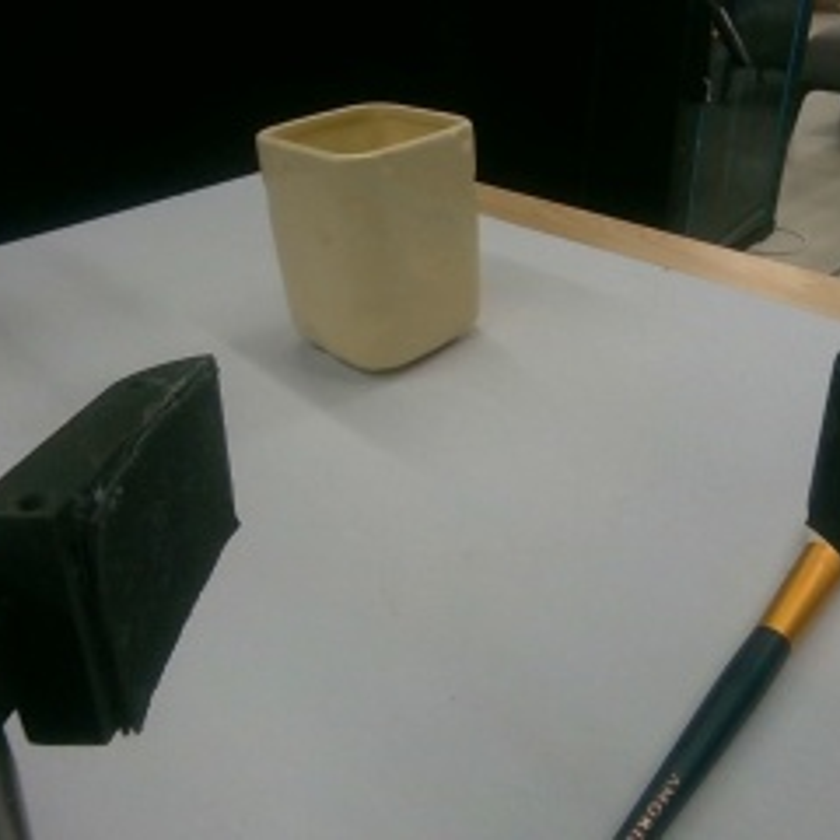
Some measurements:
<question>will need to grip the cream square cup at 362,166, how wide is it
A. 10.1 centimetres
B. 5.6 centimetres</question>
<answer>A</answer>
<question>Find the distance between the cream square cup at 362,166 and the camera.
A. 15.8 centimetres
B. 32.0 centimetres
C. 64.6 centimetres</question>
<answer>B</answer>
